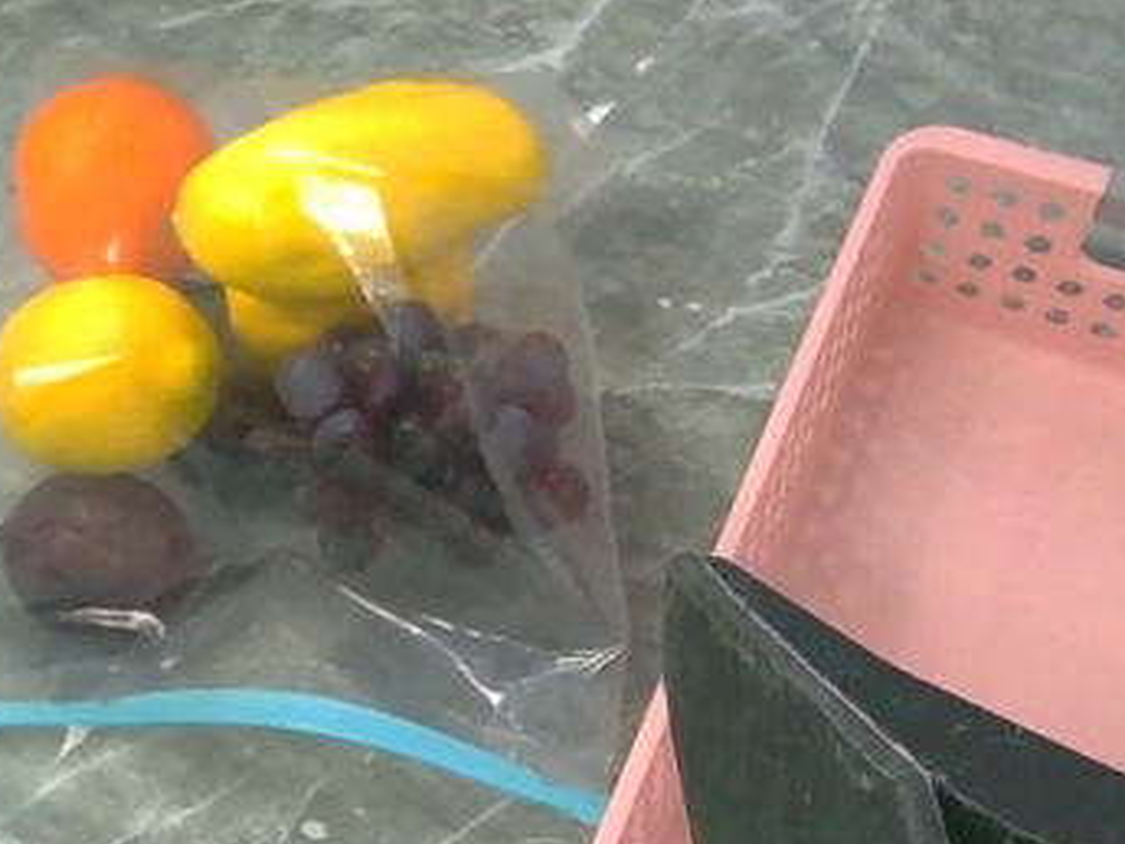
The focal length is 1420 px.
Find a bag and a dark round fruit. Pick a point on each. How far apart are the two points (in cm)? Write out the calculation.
Bag: pixel (279, 279), depth ≈ 43.6 cm
Dark round fruit: pixel (96, 541), depth ≈ 45.3 cm
Offset in the image plane ≈ 10.1 cm
Depth offset = 45.3 − 43.6 = 1.7 cm
Straight-line distance = √(offset in the image plane² + depth offset²) = √(10.1² + 1.7²) = 10.2 cm
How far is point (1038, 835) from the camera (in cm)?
7.2
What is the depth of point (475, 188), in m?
0.445
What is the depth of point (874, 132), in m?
0.551
